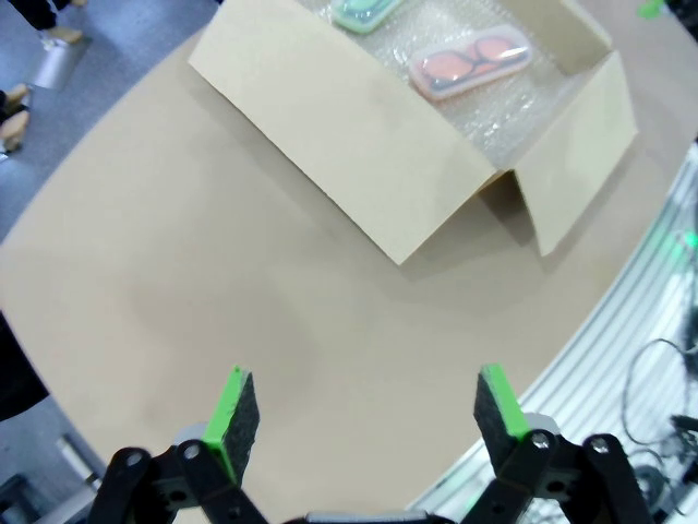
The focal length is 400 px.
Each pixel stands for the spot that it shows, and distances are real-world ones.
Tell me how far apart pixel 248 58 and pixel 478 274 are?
335 millimetres

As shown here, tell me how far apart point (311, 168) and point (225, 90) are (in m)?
0.136

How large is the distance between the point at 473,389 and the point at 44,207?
570mm

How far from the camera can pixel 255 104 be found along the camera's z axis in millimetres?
377

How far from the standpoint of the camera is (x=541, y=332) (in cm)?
40.4

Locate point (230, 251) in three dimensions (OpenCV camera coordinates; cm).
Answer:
(-12.4, -1.7, 40.4)

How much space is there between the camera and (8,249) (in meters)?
0.396

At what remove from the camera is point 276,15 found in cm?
33.9

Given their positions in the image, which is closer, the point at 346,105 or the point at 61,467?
the point at 346,105

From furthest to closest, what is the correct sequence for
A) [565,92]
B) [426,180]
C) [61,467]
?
[61,467]
[565,92]
[426,180]

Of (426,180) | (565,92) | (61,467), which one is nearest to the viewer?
(426,180)

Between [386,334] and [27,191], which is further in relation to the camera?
[27,191]

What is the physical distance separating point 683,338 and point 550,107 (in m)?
0.555

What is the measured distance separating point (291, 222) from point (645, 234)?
452mm

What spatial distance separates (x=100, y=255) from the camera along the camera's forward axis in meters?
0.399

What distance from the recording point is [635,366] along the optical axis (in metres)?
0.544

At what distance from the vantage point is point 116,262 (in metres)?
0.399

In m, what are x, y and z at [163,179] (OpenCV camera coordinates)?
(-0.211, -0.100, 0.408)

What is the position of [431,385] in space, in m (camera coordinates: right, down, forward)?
(0.087, 0.124, 0.398)

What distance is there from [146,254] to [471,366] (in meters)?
0.375

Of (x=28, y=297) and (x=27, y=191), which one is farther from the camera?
(x=27, y=191)

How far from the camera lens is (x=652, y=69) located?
1.452 feet

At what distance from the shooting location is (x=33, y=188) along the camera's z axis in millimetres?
1405
